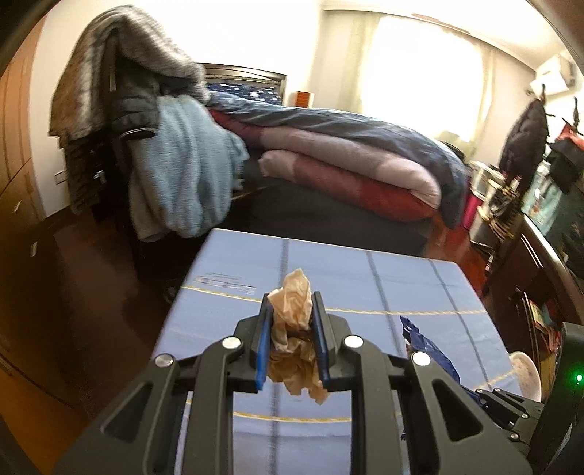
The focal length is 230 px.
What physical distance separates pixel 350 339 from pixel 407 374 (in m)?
0.026

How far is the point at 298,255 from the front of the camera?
1.284ft

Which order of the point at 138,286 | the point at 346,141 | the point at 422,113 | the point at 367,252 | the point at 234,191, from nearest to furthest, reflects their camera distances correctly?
1. the point at 367,252
2. the point at 346,141
3. the point at 234,191
4. the point at 138,286
5. the point at 422,113

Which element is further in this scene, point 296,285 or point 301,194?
point 301,194

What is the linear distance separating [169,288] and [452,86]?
11.259 feet

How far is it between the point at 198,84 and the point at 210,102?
382 mm

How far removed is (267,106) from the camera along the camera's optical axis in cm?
68.4

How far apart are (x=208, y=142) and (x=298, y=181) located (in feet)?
0.936

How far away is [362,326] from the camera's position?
0.938 feet

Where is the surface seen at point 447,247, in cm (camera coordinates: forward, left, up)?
(152.6, -127.5, -4.3)

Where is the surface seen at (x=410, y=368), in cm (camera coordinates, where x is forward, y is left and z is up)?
(6.1, -4.1, -4.3)

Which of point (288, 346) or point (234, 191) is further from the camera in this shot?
point (234, 191)

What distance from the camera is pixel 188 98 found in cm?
49.3

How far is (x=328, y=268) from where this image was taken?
0.377 metres

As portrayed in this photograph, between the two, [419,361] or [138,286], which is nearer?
[419,361]

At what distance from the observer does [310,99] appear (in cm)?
258.4

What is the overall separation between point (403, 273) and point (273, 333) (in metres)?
0.372

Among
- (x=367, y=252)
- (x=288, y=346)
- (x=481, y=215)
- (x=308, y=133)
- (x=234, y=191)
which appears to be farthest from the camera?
(x=481, y=215)

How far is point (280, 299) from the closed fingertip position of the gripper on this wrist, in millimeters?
32

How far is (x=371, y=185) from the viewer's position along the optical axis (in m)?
0.546

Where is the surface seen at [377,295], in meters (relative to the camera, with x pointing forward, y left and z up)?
(0.337, -0.137, -0.085)

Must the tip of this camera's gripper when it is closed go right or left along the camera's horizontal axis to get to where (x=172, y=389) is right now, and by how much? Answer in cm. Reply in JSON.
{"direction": "left", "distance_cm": 3.8}

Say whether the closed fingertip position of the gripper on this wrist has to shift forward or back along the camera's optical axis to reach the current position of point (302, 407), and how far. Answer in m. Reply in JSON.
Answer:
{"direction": "forward", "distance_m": 0.058}

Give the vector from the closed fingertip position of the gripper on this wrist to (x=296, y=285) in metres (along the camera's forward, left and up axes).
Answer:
(-0.026, -0.002, 0.014)

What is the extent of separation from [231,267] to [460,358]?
15.65 inches

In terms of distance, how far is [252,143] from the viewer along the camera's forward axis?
2.392 feet

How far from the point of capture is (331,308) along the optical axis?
305 millimetres
